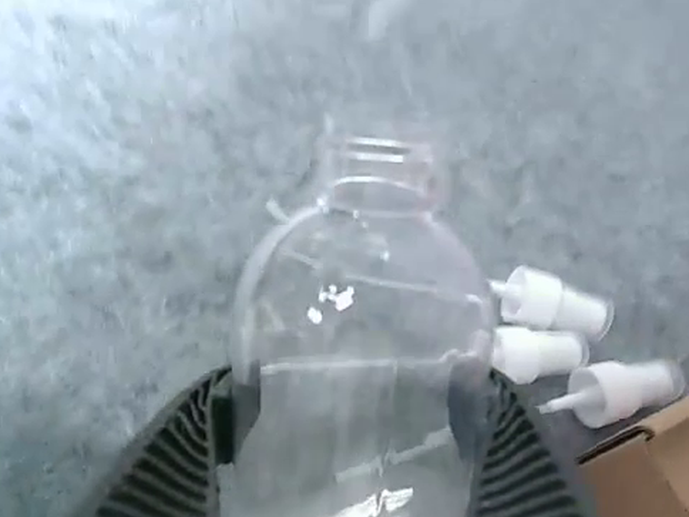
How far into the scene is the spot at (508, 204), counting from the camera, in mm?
About 291 mm from the camera.
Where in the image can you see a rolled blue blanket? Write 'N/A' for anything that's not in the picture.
N/A
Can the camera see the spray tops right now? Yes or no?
Yes.
